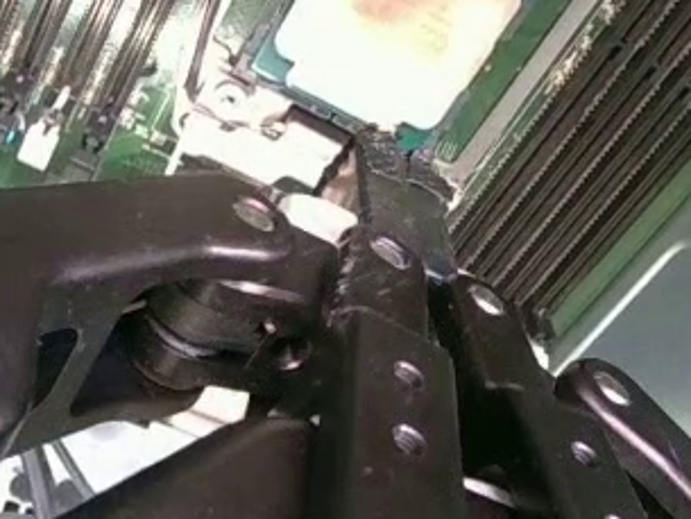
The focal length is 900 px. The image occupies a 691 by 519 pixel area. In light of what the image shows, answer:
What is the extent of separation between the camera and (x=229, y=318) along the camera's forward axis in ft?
0.353

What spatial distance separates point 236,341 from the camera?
0.361 feet

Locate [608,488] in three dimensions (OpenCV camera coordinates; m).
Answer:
(0.027, 0.023, 0.092)

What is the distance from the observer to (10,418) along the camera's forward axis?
6.8 cm

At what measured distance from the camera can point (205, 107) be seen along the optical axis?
0.207m

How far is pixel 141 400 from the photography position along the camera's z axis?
0.106 meters

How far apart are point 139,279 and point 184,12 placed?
0.118 m

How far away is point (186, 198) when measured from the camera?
4.28 inches

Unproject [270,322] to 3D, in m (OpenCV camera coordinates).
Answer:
(-0.009, 0.008, 0.110)

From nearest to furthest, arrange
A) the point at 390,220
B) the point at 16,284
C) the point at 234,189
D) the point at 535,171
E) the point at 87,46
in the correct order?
1. the point at 16,284
2. the point at 234,189
3. the point at 390,220
4. the point at 87,46
5. the point at 535,171

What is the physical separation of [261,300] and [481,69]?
0.118 m

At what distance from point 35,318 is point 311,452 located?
2.7cm

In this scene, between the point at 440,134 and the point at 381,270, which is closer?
the point at 381,270

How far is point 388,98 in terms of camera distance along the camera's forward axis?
0.204m

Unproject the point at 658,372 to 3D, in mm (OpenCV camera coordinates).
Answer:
(75, 27, 218)

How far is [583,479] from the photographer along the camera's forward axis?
0.091 m

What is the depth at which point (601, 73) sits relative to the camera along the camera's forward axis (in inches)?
8.16

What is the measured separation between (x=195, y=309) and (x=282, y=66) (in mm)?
108

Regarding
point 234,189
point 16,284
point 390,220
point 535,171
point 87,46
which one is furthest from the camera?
point 535,171

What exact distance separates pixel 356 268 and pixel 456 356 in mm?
17

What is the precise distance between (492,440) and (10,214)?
0.187ft

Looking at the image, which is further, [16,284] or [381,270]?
[381,270]

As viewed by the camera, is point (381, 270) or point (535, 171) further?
point (535, 171)
